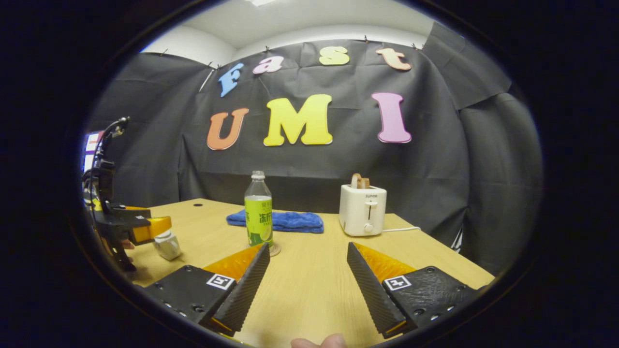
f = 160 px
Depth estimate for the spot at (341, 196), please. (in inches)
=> 23.0 in, roughly.
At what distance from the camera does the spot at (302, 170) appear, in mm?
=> It's 707 mm away.
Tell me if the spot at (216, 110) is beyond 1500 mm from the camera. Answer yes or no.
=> No
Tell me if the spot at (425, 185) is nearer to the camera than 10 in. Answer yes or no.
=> No
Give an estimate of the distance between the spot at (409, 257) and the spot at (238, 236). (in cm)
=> They're about 46.0 cm apart.
